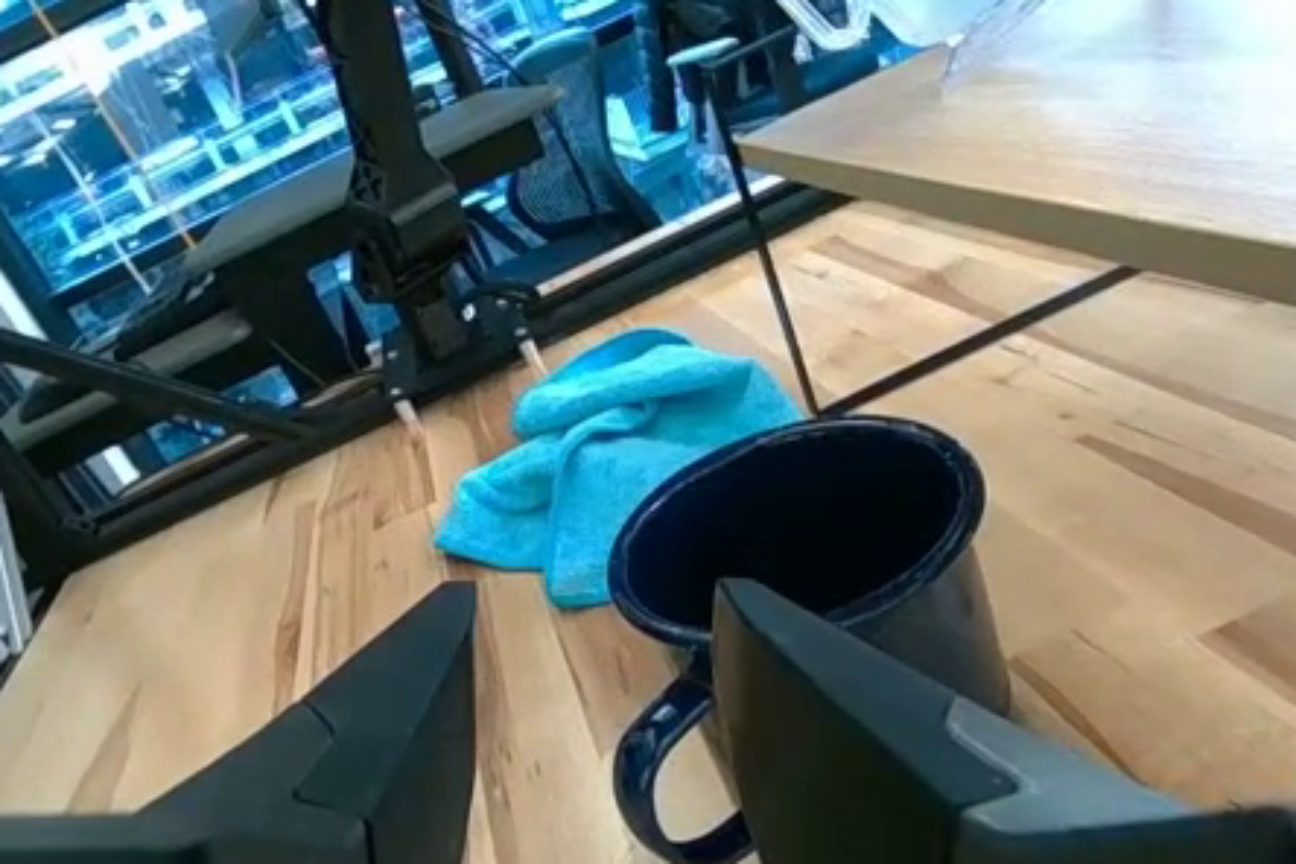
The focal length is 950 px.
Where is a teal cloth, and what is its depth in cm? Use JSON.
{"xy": [652, 398], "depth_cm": 52.2}
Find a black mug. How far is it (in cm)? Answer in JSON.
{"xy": [833, 509], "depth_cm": 30.0}
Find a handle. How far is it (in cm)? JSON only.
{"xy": [664, 722], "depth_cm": 24.5}
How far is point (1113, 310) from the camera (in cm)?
45.4
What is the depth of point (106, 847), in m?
0.034
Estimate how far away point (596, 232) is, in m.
3.080
